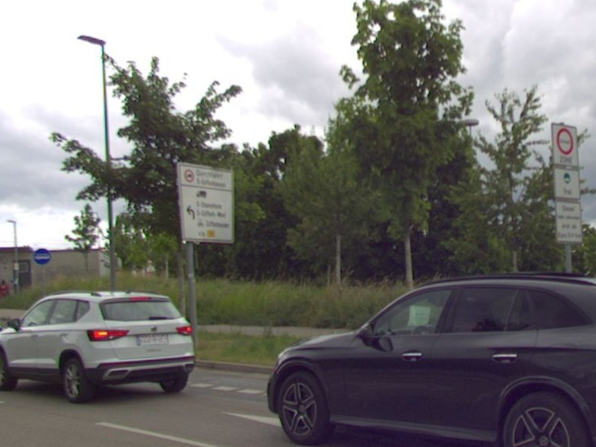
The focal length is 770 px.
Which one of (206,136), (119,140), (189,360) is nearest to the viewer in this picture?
(189,360)

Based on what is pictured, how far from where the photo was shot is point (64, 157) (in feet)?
67.0

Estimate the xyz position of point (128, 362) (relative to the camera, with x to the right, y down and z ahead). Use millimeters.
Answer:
(-2378, 1946, 11467)

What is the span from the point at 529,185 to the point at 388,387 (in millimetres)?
16201

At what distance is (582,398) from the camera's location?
5653 mm

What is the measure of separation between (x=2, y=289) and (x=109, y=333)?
45.7 m

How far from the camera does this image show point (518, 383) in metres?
5.67

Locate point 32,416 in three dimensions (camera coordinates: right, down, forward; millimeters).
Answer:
(-3496, 2526, 10892)

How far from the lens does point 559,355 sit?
557 centimetres

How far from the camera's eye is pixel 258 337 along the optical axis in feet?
67.6

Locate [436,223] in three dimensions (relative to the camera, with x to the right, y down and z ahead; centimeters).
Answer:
(611, -2, 3356)

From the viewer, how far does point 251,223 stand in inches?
801

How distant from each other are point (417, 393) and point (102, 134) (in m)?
17.0

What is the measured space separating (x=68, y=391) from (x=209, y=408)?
7.00ft

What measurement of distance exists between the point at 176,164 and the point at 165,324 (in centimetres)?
942

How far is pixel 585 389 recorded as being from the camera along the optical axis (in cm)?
529

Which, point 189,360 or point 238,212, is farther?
point 238,212

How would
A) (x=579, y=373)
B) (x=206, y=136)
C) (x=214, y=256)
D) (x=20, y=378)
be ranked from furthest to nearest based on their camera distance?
(x=214, y=256)
(x=206, y=136)
(x=20, y=378)
(x=579, y=373)

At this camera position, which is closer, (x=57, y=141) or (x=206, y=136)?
(x=57, y=141)

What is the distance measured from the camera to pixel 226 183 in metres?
19.6

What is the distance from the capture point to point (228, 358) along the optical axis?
16.7 metres

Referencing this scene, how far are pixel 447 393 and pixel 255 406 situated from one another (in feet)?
17.4
